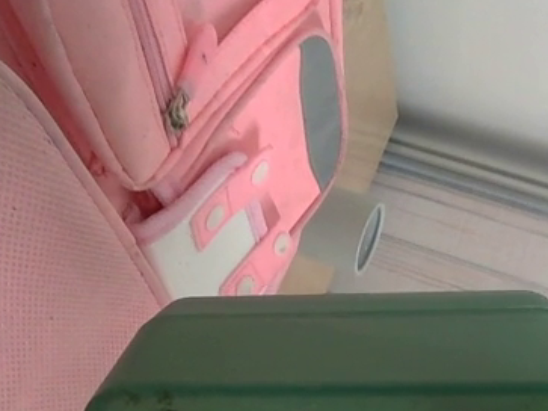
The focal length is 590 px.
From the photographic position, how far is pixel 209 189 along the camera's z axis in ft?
0.861

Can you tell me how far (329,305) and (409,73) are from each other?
755 millimetres

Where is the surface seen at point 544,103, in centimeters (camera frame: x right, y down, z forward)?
(34.3, -13.0, 72.7)

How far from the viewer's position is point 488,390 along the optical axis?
0.206 feet

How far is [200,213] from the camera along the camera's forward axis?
0.863 feet

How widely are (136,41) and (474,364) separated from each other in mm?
150

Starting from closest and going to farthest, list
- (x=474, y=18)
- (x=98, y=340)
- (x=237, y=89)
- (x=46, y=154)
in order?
(x=46, y=154), (x=98, y=340), (x=237, y=89), (x=474, y=18)

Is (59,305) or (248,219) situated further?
(248,219)

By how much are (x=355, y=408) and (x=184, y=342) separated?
0.082ft

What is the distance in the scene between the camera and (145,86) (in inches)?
7.70

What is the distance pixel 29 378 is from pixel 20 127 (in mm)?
78

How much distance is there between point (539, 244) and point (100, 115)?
2.429 feet

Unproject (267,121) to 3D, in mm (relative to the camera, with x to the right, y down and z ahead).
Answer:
(-2, -40, 293)

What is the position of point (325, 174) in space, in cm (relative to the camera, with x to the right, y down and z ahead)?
(3.3, -1.9, 37.6)

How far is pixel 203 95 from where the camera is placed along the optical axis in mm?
236

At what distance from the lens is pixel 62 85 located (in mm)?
165

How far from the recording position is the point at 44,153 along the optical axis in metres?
0.156

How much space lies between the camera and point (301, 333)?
0.077m

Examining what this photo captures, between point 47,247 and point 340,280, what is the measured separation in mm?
702

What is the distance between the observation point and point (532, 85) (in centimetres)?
70.5

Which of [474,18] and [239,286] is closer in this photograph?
[239,286]

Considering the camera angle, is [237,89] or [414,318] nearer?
[414,318]

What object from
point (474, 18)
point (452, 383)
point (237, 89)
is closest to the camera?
point (452, 383)
